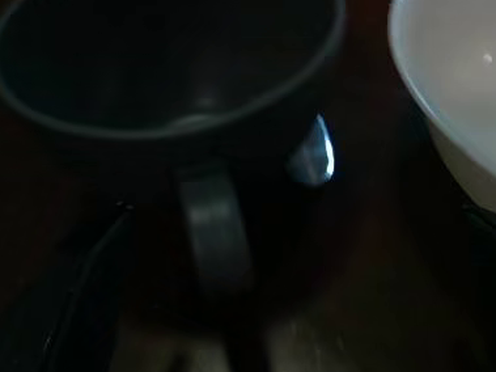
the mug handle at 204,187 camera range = 10.6 centimeters
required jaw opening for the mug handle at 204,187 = 1.0 centimeters
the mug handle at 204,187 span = 2.6 centimeters
